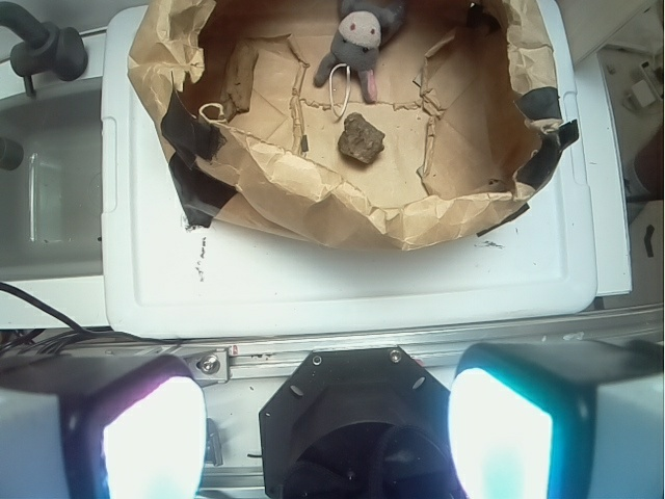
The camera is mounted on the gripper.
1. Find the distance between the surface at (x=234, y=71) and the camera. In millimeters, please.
264 millimeters.
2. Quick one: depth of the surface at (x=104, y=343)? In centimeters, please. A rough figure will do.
29 centimeters.
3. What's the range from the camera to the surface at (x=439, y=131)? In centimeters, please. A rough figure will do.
27 centimeters.
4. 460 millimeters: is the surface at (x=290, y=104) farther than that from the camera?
No.
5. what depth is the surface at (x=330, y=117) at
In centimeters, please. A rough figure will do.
27 centimeters.
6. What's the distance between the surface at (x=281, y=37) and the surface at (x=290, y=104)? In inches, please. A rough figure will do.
2 inches.
